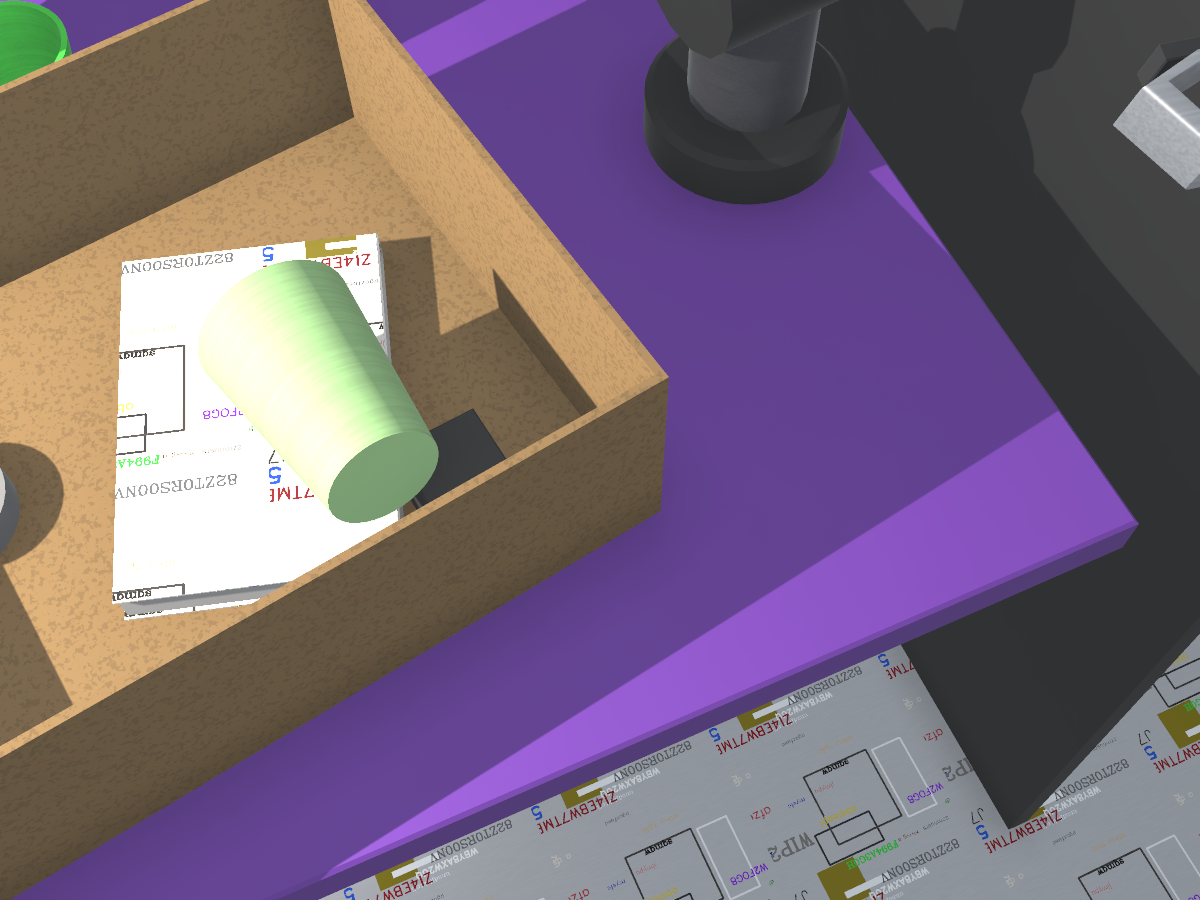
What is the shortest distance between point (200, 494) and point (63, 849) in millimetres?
166

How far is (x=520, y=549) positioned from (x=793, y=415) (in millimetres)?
167

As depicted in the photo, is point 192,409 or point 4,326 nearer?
point 192,409

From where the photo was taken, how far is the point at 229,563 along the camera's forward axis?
662mm

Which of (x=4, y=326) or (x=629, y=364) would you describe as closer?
(x=629, y=364)

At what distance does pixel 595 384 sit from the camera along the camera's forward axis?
67.3 cm

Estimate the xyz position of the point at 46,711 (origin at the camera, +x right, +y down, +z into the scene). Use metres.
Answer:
(-0.245, 0.116, 0.649)

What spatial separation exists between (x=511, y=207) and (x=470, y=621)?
7.39 inches

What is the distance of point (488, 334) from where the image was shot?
2.445 feet

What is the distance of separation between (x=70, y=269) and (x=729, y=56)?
0.358 meters

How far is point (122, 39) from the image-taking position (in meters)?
0.688

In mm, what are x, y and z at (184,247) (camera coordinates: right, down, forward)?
(-219, -107, 774)

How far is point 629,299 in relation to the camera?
2.489 feet

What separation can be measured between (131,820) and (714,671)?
260 mm

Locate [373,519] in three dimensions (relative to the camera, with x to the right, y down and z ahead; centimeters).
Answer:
(-10.0, 3.1, 64.4)

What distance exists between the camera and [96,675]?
657 mm

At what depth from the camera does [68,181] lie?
73.4cm

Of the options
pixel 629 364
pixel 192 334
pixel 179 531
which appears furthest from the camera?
pixel 192 334

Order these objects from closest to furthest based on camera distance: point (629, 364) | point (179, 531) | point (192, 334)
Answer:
point (629, 364)
point (179, 531)
point (192, 334)

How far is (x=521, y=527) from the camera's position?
2.043 ft

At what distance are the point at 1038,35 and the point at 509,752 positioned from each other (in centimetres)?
49.7

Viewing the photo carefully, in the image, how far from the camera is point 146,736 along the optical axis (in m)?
0.571
